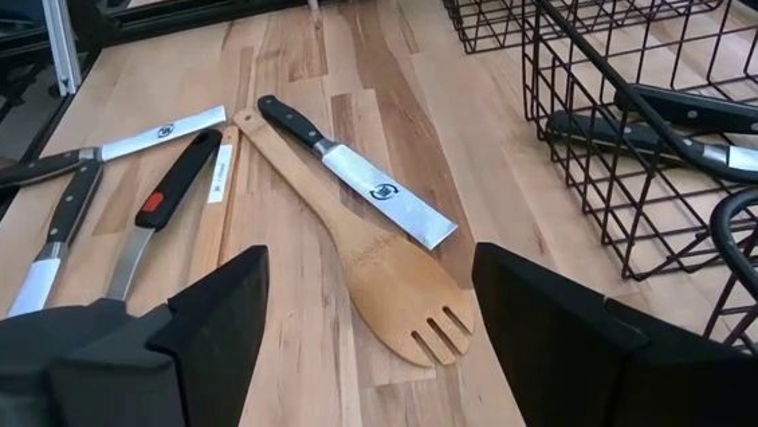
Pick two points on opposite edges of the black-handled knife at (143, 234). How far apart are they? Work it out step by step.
True size ≈ 17.0 cm
Edges: (107, 295), (208, 129)
Size in pixels = sqrt((208 - 107)^2 + (295 - 129)^2) = 194 px
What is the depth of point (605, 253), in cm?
27.0
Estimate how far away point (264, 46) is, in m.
0.531
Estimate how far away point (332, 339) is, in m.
0.265
